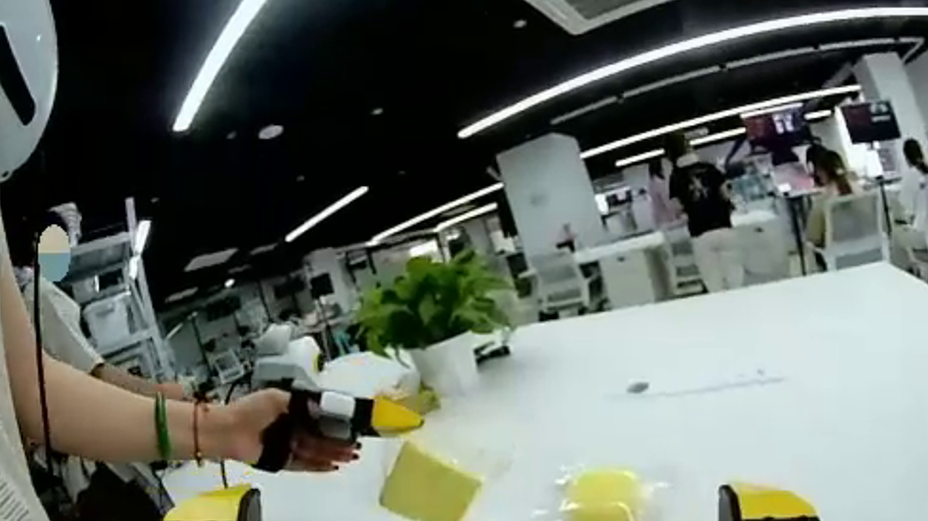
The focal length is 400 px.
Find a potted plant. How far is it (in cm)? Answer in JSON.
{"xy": [430, 312], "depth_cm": 78.5}
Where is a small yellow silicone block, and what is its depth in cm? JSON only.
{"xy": [425, 489], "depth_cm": 36.0}
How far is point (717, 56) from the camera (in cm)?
357.2
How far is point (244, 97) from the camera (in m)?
2.307
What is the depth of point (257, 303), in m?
5.407
